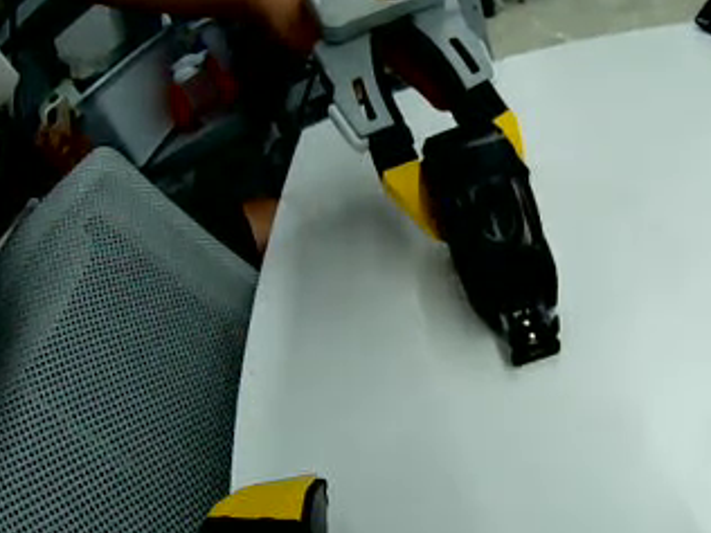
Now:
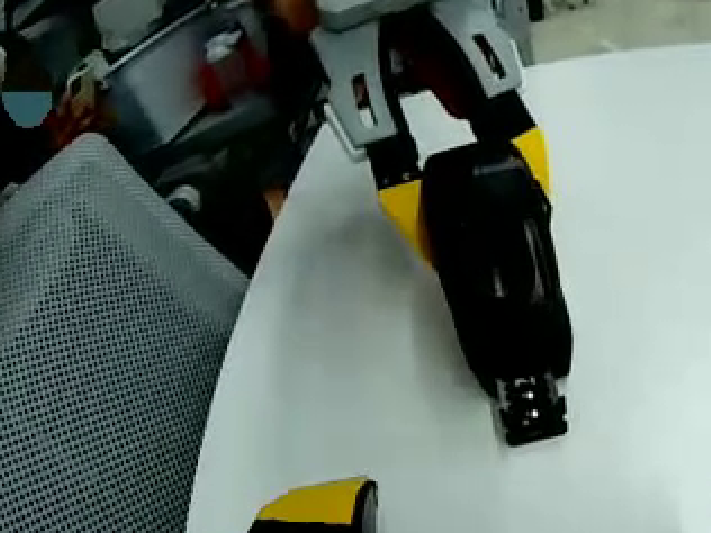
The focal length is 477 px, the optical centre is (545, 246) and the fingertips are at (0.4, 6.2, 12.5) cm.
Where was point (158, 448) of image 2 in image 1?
[189, 428]
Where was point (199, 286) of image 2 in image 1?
[213, 280]
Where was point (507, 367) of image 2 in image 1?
[506, 303]
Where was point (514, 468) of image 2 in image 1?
[520, 385]
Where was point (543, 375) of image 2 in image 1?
[537, 306]
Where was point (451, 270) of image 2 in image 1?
[456, 225]
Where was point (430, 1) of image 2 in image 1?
[412, 13]
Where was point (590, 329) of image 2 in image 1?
[571, 272]
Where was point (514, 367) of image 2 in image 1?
[512, 303]
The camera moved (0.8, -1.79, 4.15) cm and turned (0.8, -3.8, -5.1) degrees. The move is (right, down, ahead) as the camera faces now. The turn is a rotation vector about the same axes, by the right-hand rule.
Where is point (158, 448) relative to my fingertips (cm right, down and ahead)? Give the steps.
Match in image 1: (189, 428)
Lens distortion: too large to triangulate
Depth by eye: about 17.5 cm
Right of the camera: about -20.7 cm
Down from the camera: about 10.8 cm
From the fingertips = (right, down, depth) - fingertips = (-20.7, 10.8, 17.5) - (0.4, 6.2, 12.5) = (-21.1, 4.6, 5.0) cm
Between the fingers? no
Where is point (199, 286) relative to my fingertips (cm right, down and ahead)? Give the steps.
Match in image 1: (213, 280)
Lens distortion: too large to triangulate
Depth by eye: about 25.1 cm
Right of the camera: about -22.6 cm
Down from the camera: about 2.6 cm
From the fingertips = (right, down, depth) - fingertips = (-22.6, 2.6, 25.1) - (0.4, 6.2, 12.5) = (-23.0, -3.6, 12.6) cm
Between the fingers? no
